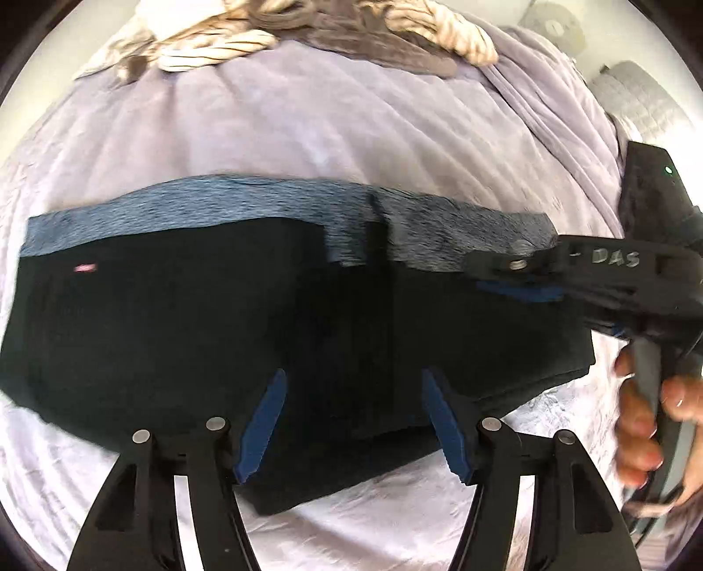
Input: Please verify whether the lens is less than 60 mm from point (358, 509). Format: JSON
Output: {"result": false}
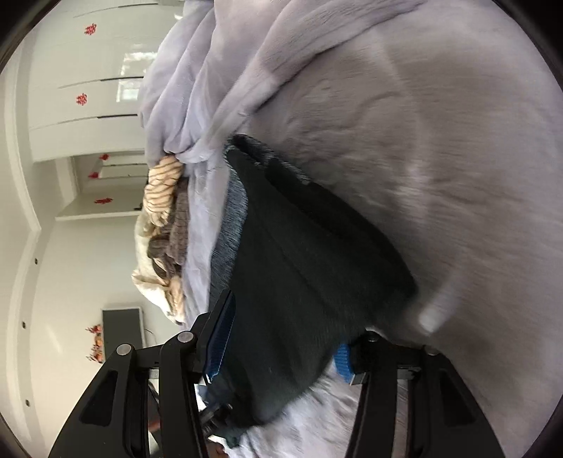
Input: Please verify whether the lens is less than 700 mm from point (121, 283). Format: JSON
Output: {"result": false}
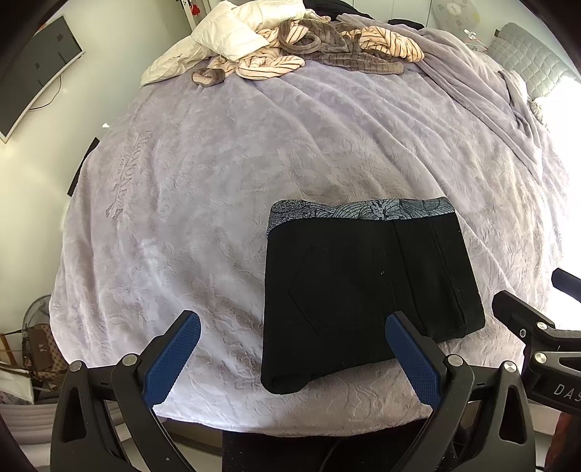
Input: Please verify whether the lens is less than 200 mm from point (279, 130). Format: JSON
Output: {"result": false}
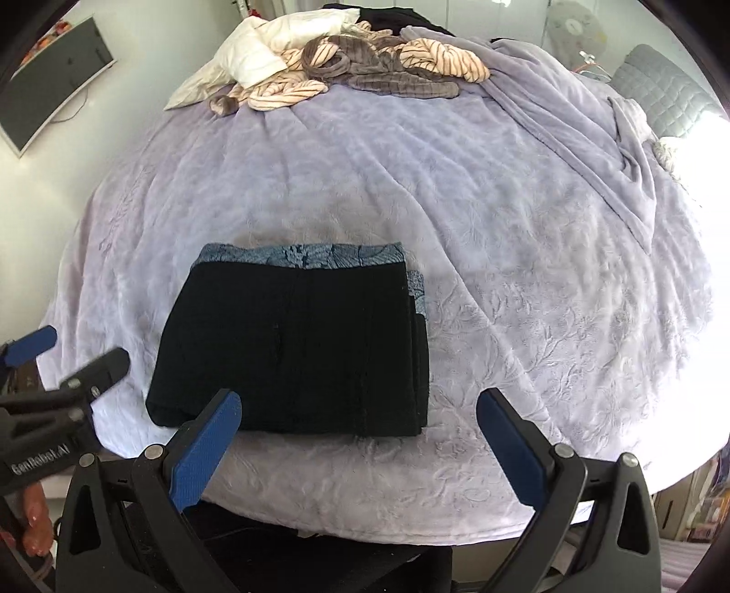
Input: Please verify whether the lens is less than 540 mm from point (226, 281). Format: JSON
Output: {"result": true}
